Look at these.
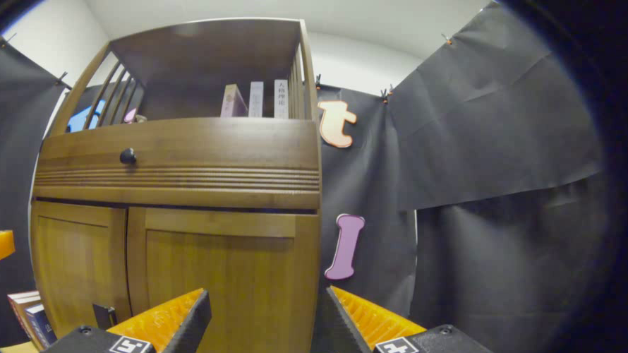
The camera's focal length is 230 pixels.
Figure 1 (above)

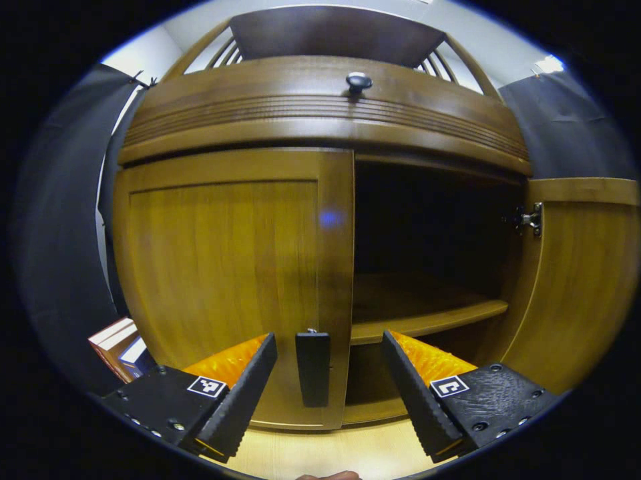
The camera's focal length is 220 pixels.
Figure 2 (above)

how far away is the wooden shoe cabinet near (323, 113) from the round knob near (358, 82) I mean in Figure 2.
53 mm

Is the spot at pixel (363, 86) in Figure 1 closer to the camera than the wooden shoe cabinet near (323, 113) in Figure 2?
No

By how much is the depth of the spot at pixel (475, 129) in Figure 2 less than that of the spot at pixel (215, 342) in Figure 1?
57 mm

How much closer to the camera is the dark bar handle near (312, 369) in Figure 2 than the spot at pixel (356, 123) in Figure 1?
981 mm

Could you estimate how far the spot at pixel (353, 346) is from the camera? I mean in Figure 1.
74 mm

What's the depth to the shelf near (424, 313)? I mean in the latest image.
239 mm

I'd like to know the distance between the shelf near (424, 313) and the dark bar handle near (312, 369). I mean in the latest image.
165 mm

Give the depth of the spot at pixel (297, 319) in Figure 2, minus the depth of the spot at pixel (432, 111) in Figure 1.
-686 mm

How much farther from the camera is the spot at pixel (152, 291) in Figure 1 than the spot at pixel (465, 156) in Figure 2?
55 mm

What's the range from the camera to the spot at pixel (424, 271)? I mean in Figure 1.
807 mm

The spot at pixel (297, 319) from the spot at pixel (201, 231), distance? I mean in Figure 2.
128 mm

